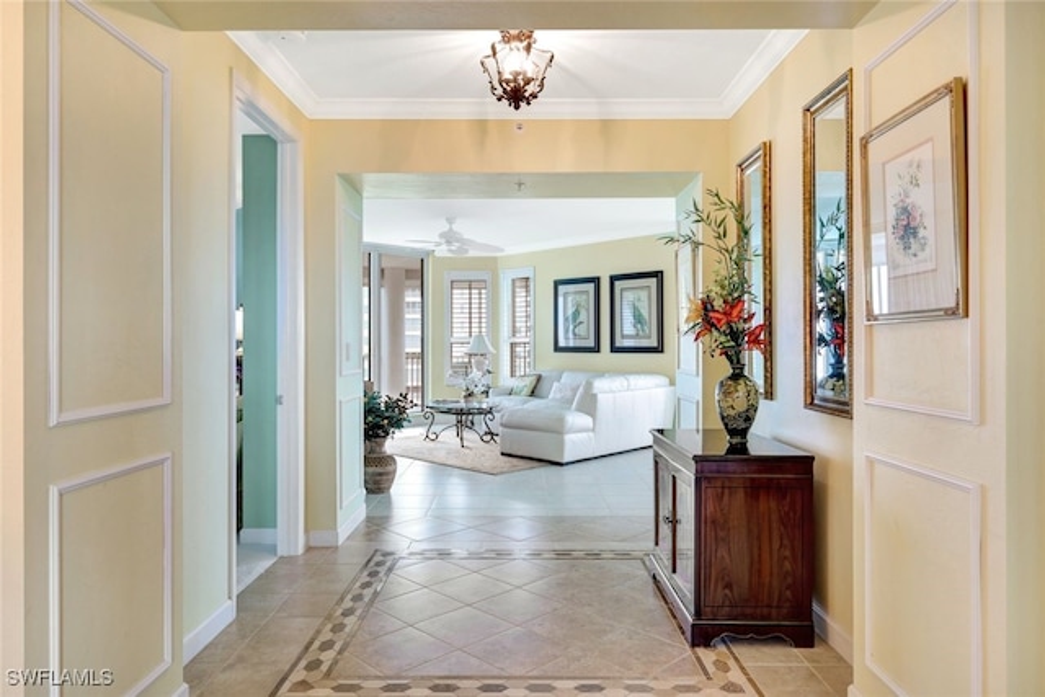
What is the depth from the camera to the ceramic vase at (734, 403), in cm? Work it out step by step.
Edges: (737, 363), (737, 453)
Real span across the line of sight ≈ 39.7 cm
Span in pixels = 453 − 363 = 90 px
Focal length ≈ 610 px
Distance = focal length × real span ÷ span in pixels = 610 × 39.7 ÷ 90 = 269.1 cm
